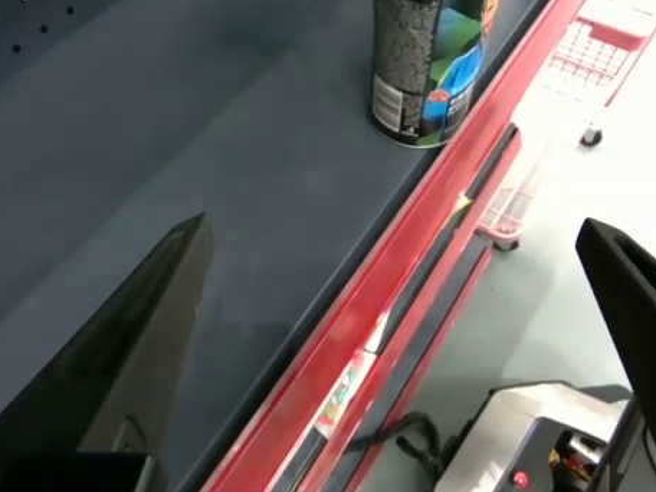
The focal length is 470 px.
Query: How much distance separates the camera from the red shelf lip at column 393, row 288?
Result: 29.2cm or so.
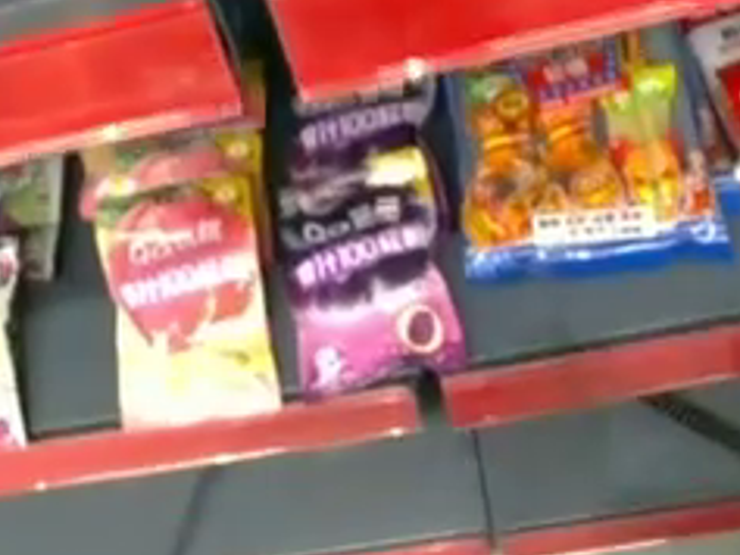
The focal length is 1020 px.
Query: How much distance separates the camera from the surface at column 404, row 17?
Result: 29.1cm or so.
